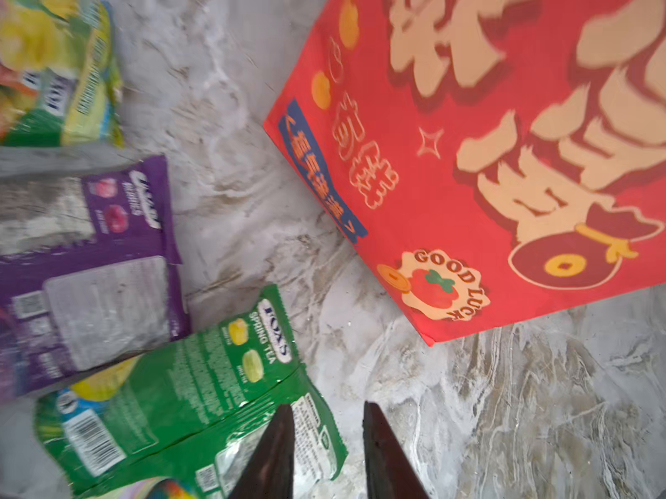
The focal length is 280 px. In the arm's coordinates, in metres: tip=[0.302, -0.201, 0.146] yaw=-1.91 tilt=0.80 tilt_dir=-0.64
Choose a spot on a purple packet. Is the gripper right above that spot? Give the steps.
Purple packet: pixel (59, 297)
Spot straight below the gripper: (289, 384)
Error right in the image ~ -0.132 m
Error up in the image ~ 0.047 m
Image right, in the arm's axes = (cos(yaw), sin(yaw)) = (cos(-1.91), sin(-1.91)) = (-0.333, -0.943)
Image up, in the arm's axes = (-sin(yaw), cos(yaw)) = (0.943, -0.333)
Move = error right * image right + error up * image up = -0.132 * (-0.333, -0.943) + 0.047 * (0.943, -0.333) = (0.088, 0.109) m
Target = tip + move = (0.302, -0.201) + (0.088, 0.109) = (0.390, -0.092) m
Distance to move = sqrt(0.088**2 + 0.109**2) = 0.140 m
Lined up (within 0.02 m)? 0.140 >= 0.02, so no
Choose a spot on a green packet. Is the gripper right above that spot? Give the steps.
Green packet: pixel (157, 418)
Spot straight below the gripper: (289, 384)
Error right in the image ~ -0.073 m
Error up in the image ~ -0.014 m
Image right, in the arm's axes = (cos(yaw), sin(yaw)) = (cos(-1.91), sin(-1.91)) = (-0.333, -0.943)
Image up, in the arm's axes = (-sin(yaw), cos(yaw)) = (0.943, -0.333)
Move = error right * image right + error up * image up = -0.073 * (-0.333, -0.943) + (-0.014) * (0.943, -0.333) = (0.011, 0.074) m
Target = tip + move = (0.302, -0.201) + (0.011, 0.074) = (0.313, -0.127) m
Distance to move = sqrt(0.011**2 + 0.074**2) = 0.075 m
Lined up (within 0.02 m)? 0.075 >= 0.02, so no
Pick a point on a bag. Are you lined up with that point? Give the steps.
Bag: pixel (509, 141)
Spot straight below the gripper: (289, 384)
Error right in the image ~ 0.069 m
Error up in the image ~ 0.099 m
Image right, in the arm's axes = (cos(yaw), sin(yaw)) = (cos(-1.91), sin(-1.91)) = (-0.333, -0.943)
Image up, in the arm's axes = (-sin(yaw), cos(yaw)) = (0.943, -0.333)
Move = error right * image right + error up * image up = 0.069 * (-0.333, -0.943) + 0.099 * (0.943, -0.333) = (0.070, -0.098) m
Target = tip + move = (0.302, -0.201) + (0.070, -0.098) = (0.372, -0.299) m
Distance to move = sqrt(0.070**2 + (-0.098)**2) = 0.120 m
Lined up (within 0.02 m)? 0.120 >= 0.02, so no
